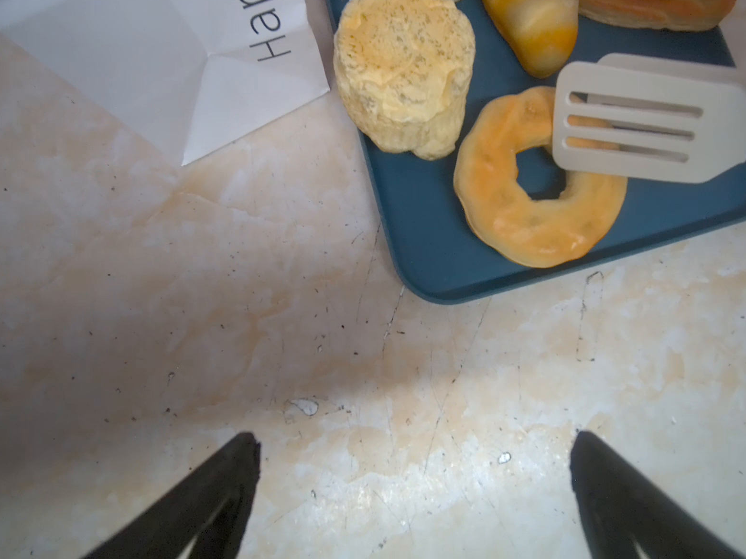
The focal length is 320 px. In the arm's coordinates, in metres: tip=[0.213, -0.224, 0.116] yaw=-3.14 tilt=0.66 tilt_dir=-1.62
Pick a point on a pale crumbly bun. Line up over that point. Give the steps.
Pale crumbly bun: at (401, 75)
Where the gripper would land: (403, 392)
Offset right in the picture: about -0.003 m
Offset up in the picture: about 0.161 m
Picture right, in the arm's axes = (cos(yaw), sin(yaw)) = (cos(-3.14), sin(-3.14)) = (-1.000, -0.002)
Picture up, in the arm's axes = (-sin(yaw), cos(yaw)) = (0.002, -1.000)
Move = offset right * picture right + offset up * picture up = -0.003 * (-1.000, -0.002) + 0.161 * (0.002, -1.000) = (0.003, -0.161) m
Target = tip + move = (0.213, -0.224) + (0.003, -0.161) = (0.216, -0.385) m
Length of the move = sqrt(0.003^2 + (-0.161)^2) = 0.161 m
Lined up to begin with (within 0.02 m)? 0.161 >= 0.02, so no
